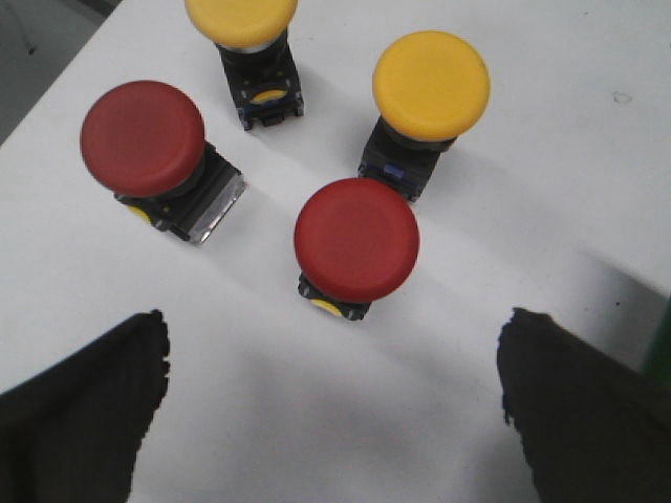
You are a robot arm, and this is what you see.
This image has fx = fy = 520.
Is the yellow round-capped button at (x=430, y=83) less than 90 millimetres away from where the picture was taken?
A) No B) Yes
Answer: A
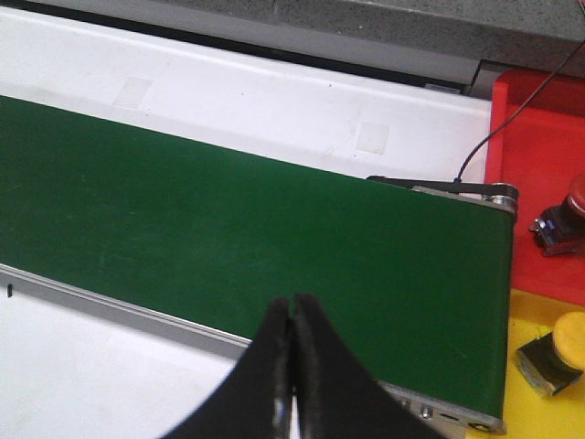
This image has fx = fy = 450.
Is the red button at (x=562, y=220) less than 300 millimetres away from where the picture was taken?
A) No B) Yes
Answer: A
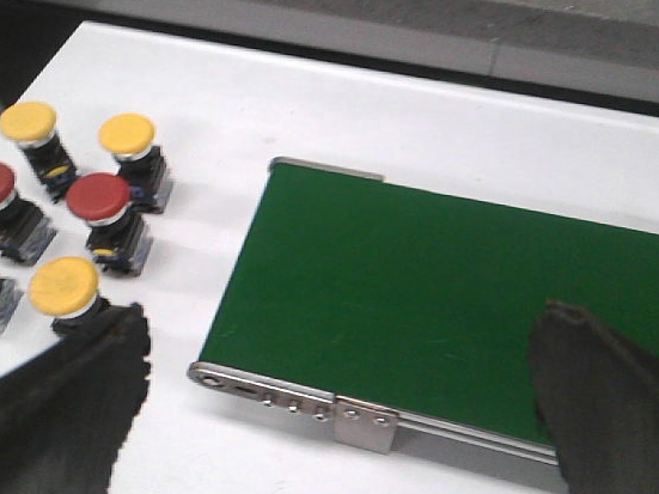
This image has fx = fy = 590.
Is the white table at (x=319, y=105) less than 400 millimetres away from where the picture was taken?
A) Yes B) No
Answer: B
